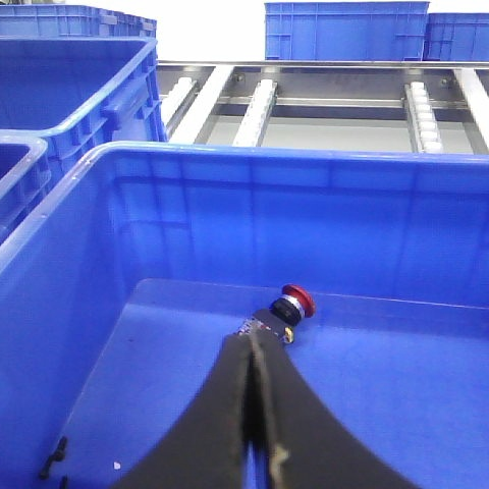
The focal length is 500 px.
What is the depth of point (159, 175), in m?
0.463
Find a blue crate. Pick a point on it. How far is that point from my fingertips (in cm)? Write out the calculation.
Where the fingertips would meet: pixel (254, 370), depth: about 11.7 cm
Blue crate: pixel (329, 31), depth: about 136.7 cm
Forward = object depth - fingertip depth = 136.7 - 11.7 = 125.0 cm
Right of the fingertips: about 23.6 cm
Down from the fingertips: about -57.8 cm
Distance = sqrt(forward^2 + right^2 + down^2) = sqrt(125.0^2 + 23.6^2 + (-57.8)^2) = 139.7 cm
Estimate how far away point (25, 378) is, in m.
0.351
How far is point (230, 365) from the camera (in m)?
0.096
